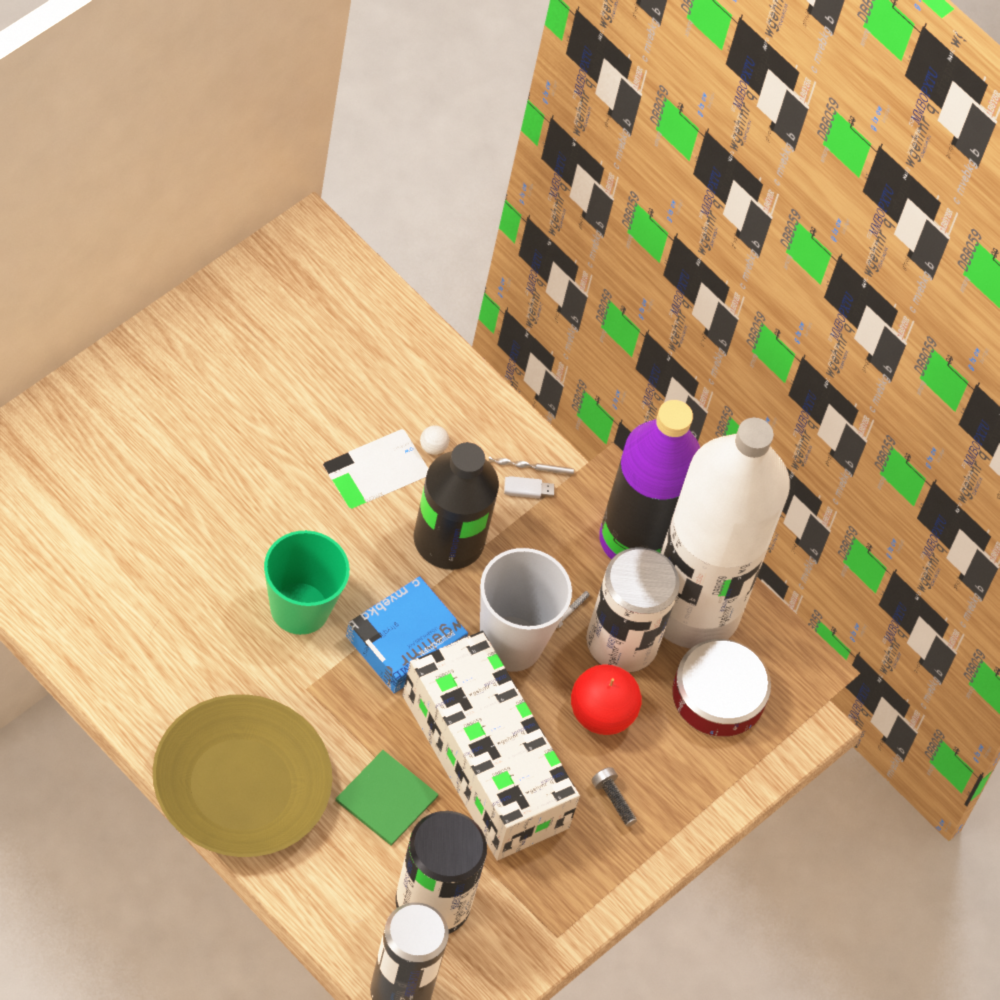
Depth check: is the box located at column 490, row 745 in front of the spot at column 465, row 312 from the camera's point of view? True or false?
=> True.
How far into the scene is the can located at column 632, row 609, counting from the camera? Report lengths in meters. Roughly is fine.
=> Roughly 3.4 m.
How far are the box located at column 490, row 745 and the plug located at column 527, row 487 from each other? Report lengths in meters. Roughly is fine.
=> Roughly 0.3 m.
